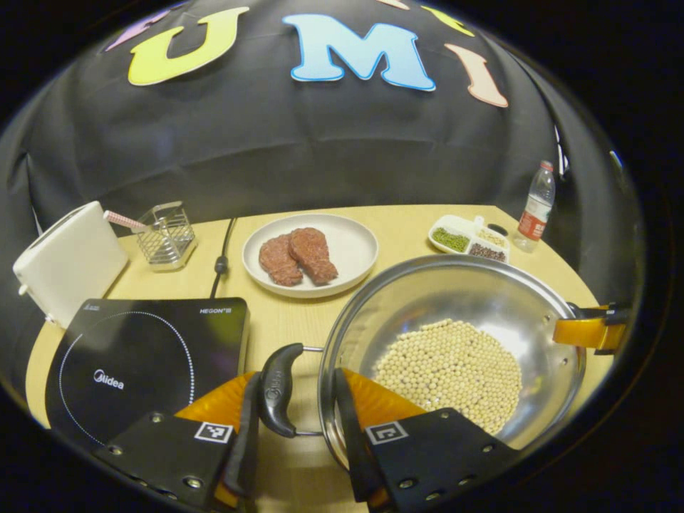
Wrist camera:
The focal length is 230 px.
Q1. How much distance separates the camera from the induction cooktop near (145,356)?
A. 5.6 inches B. 9.4 inches C. 15.8 inches
A1. A

Q2. Check whether the distance from the camera to the pot near (452,342) exceeds 20 inches.
A. No B. Yes
A2. A

Q3. how far away is the pot near (452,342) from the induction cooktop near (145,356)
A. 6.2 inches B. 26.6 inches C. 12.9 inches
A3. C

